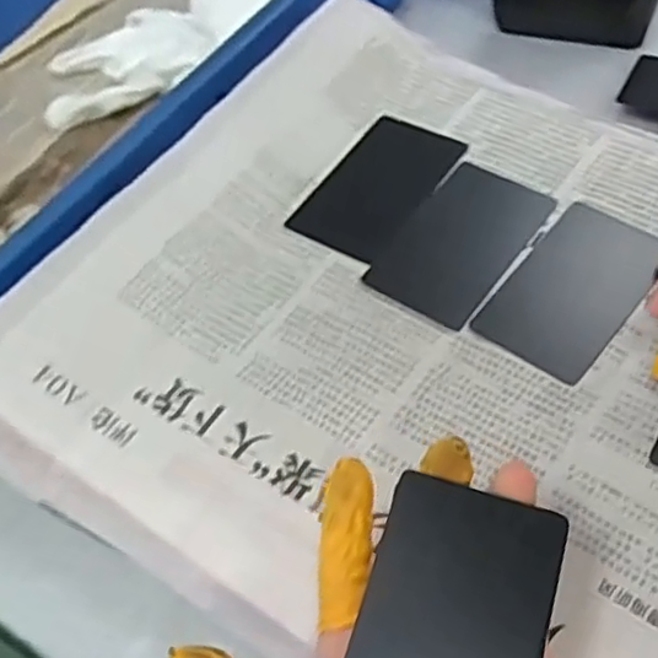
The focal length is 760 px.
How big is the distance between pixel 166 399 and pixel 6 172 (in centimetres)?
23.8

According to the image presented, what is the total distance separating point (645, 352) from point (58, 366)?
247mm

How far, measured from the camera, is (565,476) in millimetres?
273

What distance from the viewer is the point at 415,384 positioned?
313 millimetres

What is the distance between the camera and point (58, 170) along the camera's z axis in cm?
49.5

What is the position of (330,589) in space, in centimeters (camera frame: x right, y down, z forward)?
(0.1, 8.5, 23.9)

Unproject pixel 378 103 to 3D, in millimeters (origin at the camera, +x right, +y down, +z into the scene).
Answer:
(28, -112, 410)

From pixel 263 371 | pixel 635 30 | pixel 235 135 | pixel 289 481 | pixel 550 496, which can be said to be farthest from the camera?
pixel 635 30

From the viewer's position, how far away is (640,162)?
14.04 inches

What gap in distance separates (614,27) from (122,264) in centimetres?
31.8

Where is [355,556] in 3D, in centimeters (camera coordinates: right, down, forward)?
(0.9, 7.5, 24.0)

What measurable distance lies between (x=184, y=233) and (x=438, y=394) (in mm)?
147

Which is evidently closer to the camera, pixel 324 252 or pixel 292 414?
pixel 292 414

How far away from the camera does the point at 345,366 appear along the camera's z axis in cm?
32.4

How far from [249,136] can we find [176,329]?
4.24 inches

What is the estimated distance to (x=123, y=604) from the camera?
32.4cm

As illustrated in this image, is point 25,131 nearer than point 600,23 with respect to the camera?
No

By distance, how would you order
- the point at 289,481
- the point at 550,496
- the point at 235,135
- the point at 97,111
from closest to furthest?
1. the point at 550,496
2. the point at 289,481
3. the point at 235,135
4. the point at 97,111

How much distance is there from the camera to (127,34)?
0.539m

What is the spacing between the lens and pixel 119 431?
1.091ft

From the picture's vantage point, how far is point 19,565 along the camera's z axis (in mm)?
343

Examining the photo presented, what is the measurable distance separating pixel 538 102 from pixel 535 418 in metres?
0.183

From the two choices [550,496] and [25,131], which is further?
[25,131]
